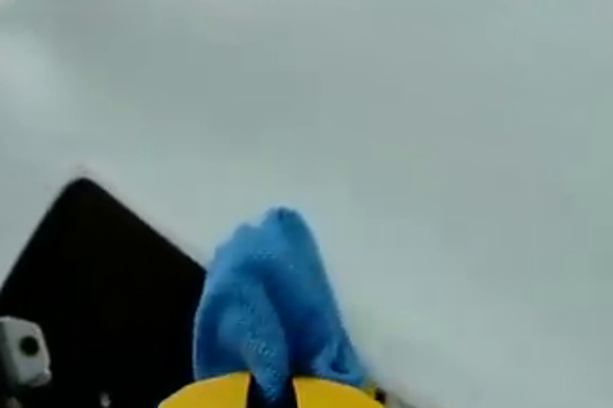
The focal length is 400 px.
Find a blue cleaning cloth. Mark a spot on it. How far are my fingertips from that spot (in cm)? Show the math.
Where the fingertips would meet: pixel (284, 360), depth ≈ 12.8 cm
Blue cleaning cloth: pixel (269, 322), depth ≈ 11.5 cm
Forward = object depth - fingertip depth = 11.5 - 12.8 = -1.3 cm
Right of the fingertips ≈ -0.6 cm
Down from the fingertips ≈ -1.8 cm
Straight-line distance = √(forward² + right² + down²) = √((-1.3)² + (-0.6)² + (-1.8)²) = 2.3 cm
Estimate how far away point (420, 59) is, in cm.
16.4
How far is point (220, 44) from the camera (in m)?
0.199
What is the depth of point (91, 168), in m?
0.193
